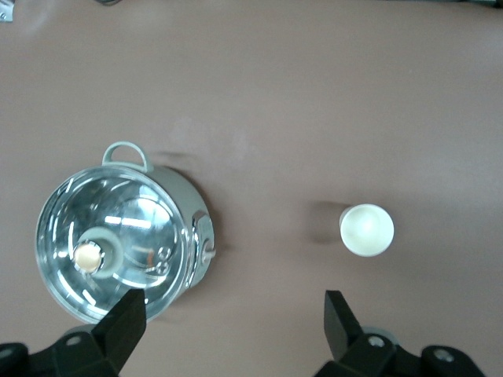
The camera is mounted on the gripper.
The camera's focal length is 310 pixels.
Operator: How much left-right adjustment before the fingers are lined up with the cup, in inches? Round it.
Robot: 7 to the right
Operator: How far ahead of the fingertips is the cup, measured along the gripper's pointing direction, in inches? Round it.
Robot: 12
